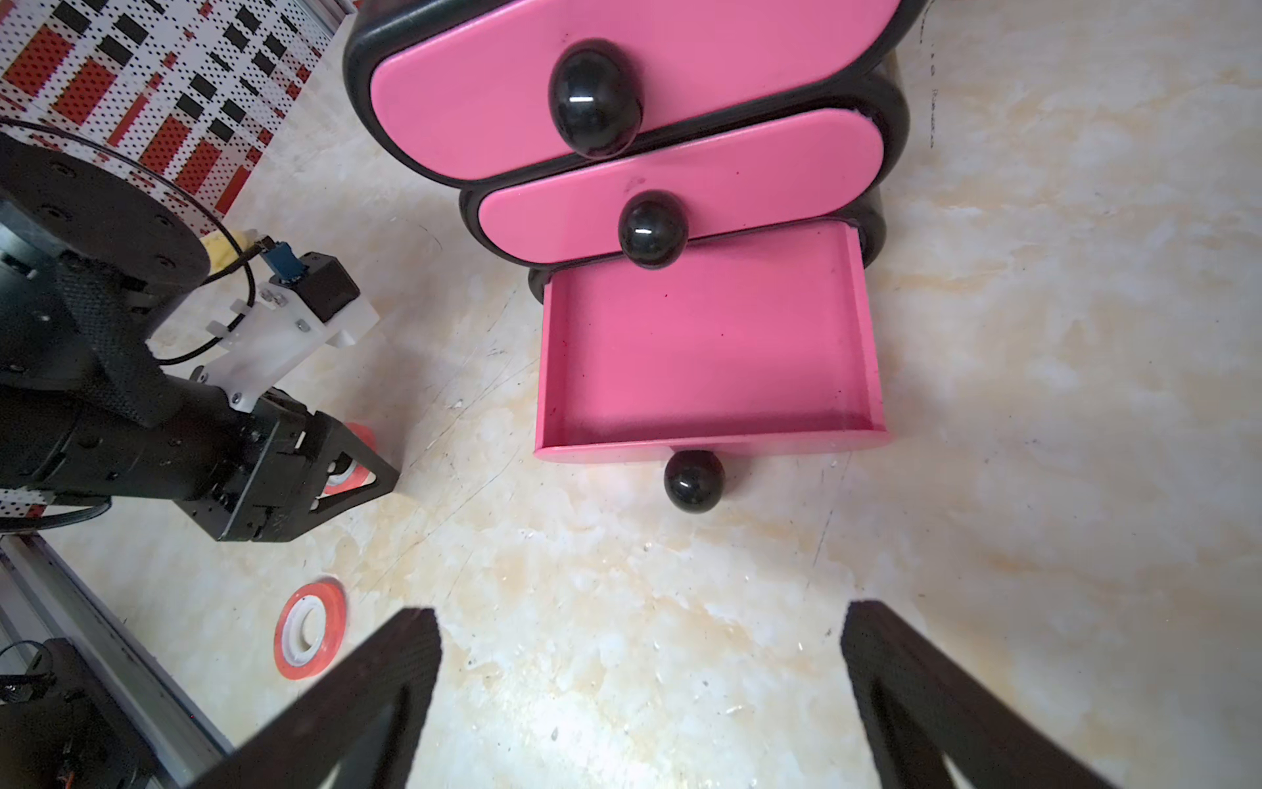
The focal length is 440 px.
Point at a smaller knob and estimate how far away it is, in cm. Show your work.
Location: (651, 223)
Edge pixels: (618, 230), (688, 230)
Span in pixels = 688 - 618 = 70 px
Real span ≈ 3.0 cm
Depth = focal length · real span / span in pixels = 440 · 3.0 / 70 = 18.9 cm
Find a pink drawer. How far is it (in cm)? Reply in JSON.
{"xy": [791, 168], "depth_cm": 17.6}
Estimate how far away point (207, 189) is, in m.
0.57
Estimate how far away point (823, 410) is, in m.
0.23
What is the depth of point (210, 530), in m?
0.23
